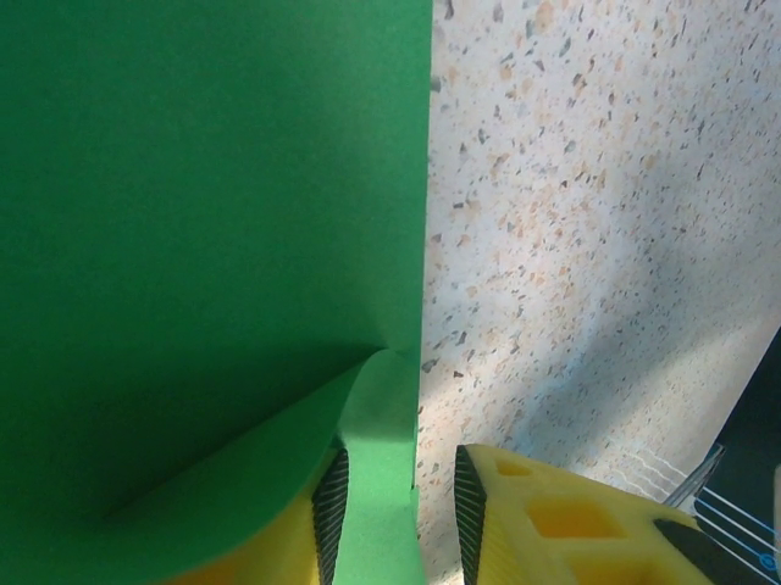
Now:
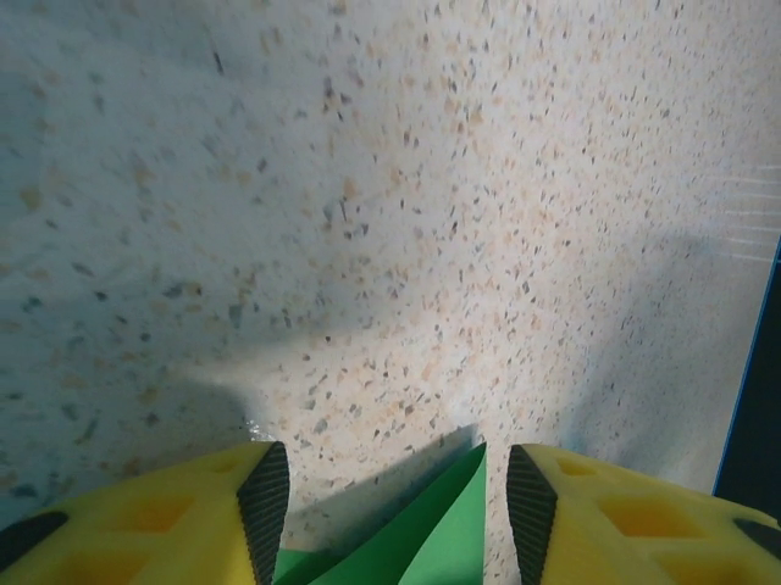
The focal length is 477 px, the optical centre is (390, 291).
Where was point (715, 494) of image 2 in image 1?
[739, 401]
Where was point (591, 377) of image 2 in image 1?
[678, 72]
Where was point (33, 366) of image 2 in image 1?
out of view
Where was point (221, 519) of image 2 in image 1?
on the gripper
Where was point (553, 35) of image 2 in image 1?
out of view
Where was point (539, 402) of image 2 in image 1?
[586, 36]
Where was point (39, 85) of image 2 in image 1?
out of view
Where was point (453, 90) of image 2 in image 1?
out of view
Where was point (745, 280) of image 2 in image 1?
out of view
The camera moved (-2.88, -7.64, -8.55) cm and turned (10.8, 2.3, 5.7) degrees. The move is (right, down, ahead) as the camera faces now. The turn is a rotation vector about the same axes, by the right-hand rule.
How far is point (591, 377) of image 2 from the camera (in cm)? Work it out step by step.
Same point in image 1: (678, 72)
Lens distortion: small
Corrected for the turn = (678, 72) rotated by (-10.8, -2.3, -5.7) degrees = (617, 153)
Parallax in y = 153 - 377 = -224 px
Pixels from centre = 153 - 291 = -138 px
Depth = (focal length × move down - pixels from centre × move ahead) / parallax = (477 × (-7.64) - (-138) × (-8.55)) / (-224) = (-3644.28 - 1179.9) / (-224) = -4824.18 / (-224) = 21.5 cm
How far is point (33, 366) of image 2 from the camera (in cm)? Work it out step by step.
Same point in image 1: out of view, so can't triangulate
Depth ≈ 6.8 cm
